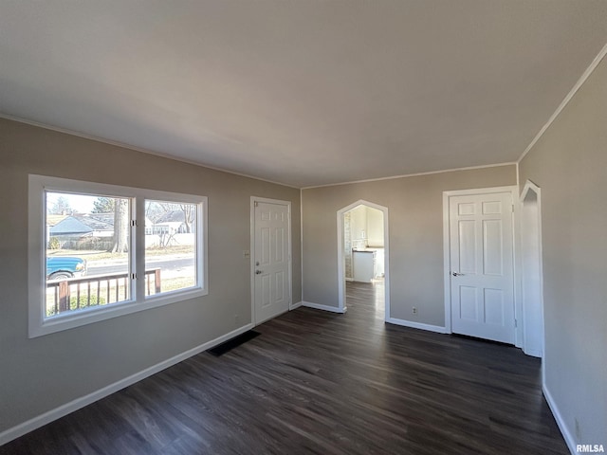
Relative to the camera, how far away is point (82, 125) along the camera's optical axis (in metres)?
2.17

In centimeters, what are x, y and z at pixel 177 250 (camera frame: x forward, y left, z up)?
(324, 163, -30)

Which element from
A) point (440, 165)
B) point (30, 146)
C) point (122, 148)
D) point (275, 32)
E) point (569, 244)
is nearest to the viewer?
point (275, 32)

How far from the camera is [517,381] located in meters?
2.64

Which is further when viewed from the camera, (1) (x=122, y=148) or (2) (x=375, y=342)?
(2) (x=375, y=342)

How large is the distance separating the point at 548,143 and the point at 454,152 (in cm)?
89

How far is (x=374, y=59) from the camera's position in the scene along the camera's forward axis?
51.8 inches

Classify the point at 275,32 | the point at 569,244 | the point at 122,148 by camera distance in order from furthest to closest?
1. the point at 122,148
2. the point at 569,244
3. the point at 275,32

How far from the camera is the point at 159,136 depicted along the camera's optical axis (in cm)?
243

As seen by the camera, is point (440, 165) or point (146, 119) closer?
point (146, 119)

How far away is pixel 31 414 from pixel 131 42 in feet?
9.68

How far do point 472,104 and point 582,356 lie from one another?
71.8 inches

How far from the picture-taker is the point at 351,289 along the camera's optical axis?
6770mm

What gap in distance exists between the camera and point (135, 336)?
273 centimetres

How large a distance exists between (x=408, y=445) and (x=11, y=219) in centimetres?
356

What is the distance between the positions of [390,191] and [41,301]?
4553 millimetres

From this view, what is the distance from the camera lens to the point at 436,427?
6.69ft

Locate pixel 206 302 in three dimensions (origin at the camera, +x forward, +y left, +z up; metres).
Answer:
(3.47, 1.35, -1.05)

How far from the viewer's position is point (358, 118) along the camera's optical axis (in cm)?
203

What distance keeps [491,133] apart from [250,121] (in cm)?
224

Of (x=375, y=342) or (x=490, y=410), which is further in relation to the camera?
(x=375, y=342)

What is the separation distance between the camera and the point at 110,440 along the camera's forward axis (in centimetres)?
196

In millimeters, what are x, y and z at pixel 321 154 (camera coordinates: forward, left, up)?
(3021, -224, 880)
